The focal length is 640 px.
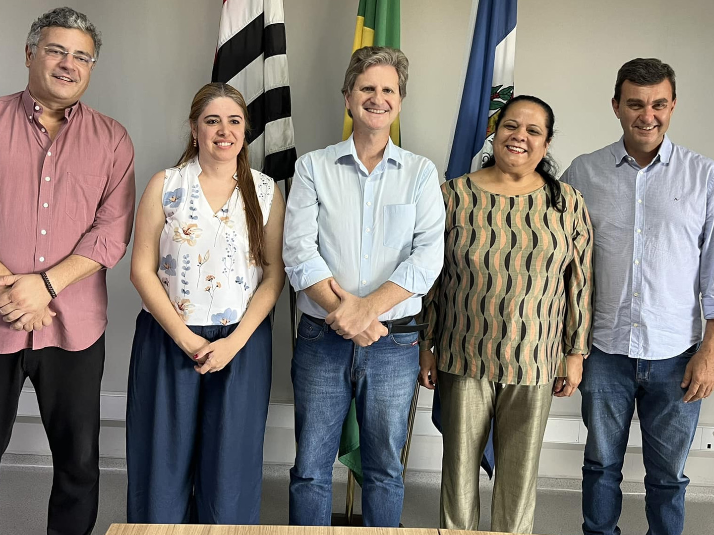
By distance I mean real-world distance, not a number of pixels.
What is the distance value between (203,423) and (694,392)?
5.44 ft

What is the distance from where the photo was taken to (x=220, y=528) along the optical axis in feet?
4.50

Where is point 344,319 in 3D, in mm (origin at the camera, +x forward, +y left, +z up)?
(1957, 37, -160)

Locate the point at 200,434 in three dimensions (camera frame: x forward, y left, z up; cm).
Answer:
(212, 52, -55)

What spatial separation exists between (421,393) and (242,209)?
4.72 ft

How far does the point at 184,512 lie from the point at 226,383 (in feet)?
1.55

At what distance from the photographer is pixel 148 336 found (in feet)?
6.83

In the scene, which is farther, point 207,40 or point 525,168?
point 207,40

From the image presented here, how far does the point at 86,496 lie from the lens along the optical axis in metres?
2.27

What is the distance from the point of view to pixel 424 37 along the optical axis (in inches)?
114

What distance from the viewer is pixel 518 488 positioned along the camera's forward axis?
83.3 inches

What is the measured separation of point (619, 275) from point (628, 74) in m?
0.70

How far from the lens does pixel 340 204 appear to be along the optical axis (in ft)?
6.79

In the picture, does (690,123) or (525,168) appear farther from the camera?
(690,123)

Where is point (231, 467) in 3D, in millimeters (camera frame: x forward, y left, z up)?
(2069, 404, -647)

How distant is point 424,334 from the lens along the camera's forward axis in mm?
2210

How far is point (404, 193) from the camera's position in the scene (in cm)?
205

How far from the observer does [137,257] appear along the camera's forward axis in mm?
2053

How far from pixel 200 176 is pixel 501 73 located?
127 cm

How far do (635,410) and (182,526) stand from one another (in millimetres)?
2551

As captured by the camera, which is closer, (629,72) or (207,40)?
(629,72)
